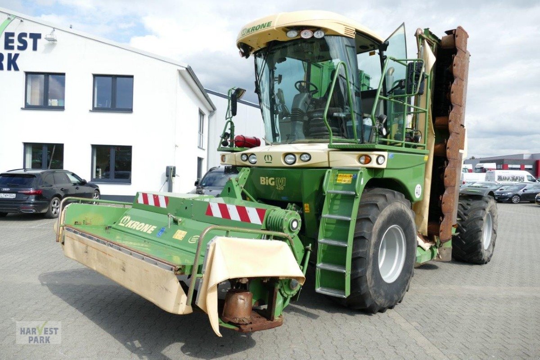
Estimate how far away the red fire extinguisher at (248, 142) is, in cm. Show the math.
Endpoints: (233, 140), (260, 142)
Real size ≈ 40.9 cm
Size in the image = √((260 − 233)² + (142 − 140)²) = 27 px
Focal length ≈ 420 px
Distance from the camera = focal length × real size ÷ size in the image = 420 × 40.9 ÷ 27 = 636.2 cm
